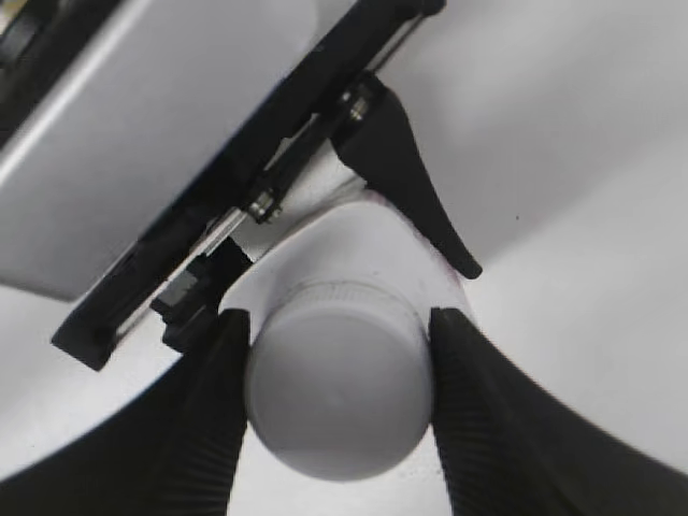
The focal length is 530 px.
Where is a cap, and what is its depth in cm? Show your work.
Location: (338, 397)
Endpoints: (338, 281), (338, 479)
Size in the image = 479 - 281 = 198 px
True size ≈ 4.1 cm
Depth = focal length * true size / size in the image = 530 * 4.1 / 198 = 11.0 cm
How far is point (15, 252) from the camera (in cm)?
7.9
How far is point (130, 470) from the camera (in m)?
0.064
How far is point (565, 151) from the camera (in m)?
0.215
